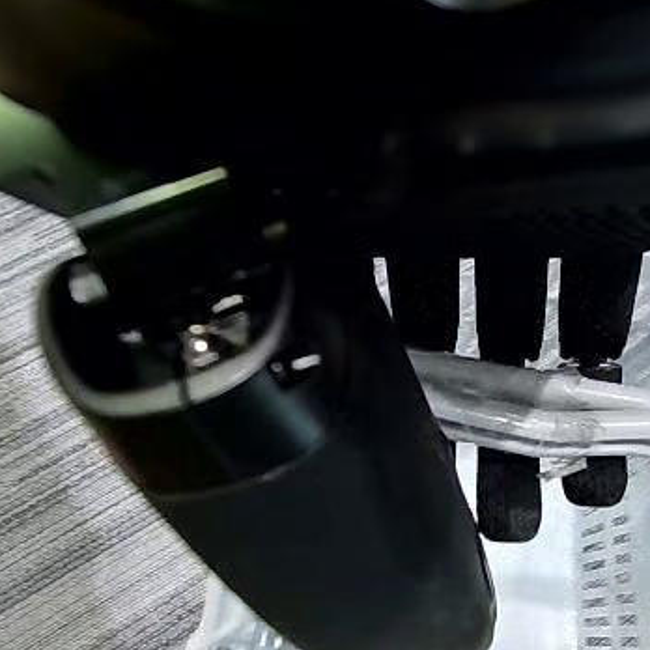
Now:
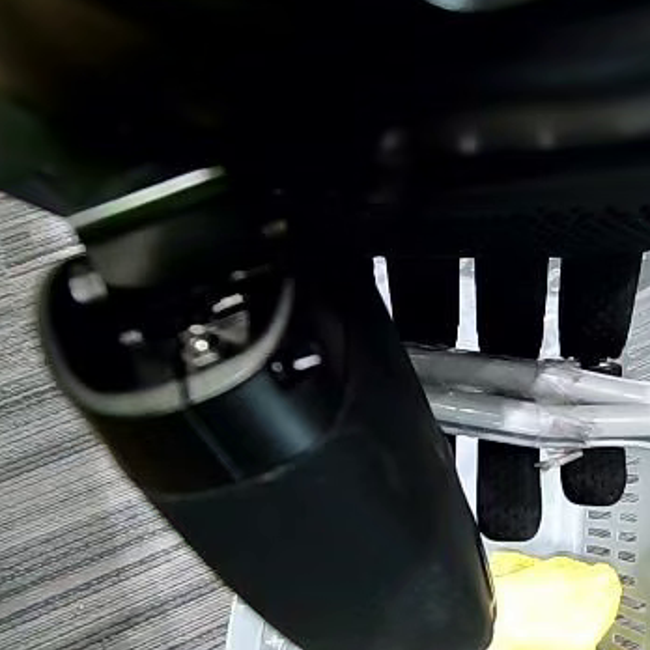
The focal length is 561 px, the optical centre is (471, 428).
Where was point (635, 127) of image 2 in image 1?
on the gripper
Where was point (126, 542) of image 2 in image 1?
out of view
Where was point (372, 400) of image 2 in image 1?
on the gripper
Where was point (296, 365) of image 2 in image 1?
on the gripper
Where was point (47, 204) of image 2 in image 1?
on the gripper
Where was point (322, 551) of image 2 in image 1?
on the gripper
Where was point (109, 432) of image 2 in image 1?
on the gripper
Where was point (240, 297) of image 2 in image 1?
on the gripper
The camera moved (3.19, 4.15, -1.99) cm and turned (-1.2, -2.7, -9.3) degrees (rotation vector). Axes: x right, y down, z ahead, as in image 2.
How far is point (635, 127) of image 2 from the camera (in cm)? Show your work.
Match in image 1: it moves with the camera, so can't triangulate
Depth by eye ≈ 4.8 cm
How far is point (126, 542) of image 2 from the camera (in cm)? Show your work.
Match in image 1: out of view, so can't triangulate
Depth by eye ≈ 59.0 cm
